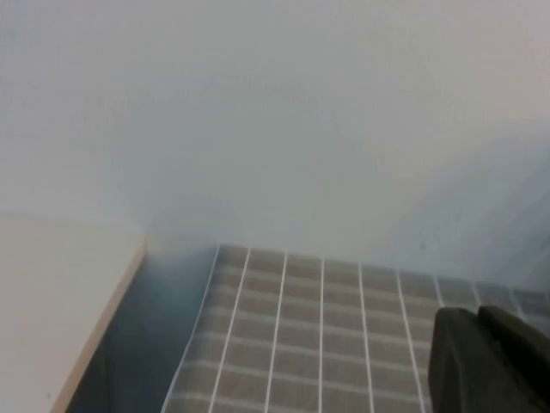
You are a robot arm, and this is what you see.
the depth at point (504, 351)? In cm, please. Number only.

9.0

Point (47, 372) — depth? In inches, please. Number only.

19.6

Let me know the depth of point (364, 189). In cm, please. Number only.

64.6

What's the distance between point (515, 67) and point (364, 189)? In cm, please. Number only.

21.0

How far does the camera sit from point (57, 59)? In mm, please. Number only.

593

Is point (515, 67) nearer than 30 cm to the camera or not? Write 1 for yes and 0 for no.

0

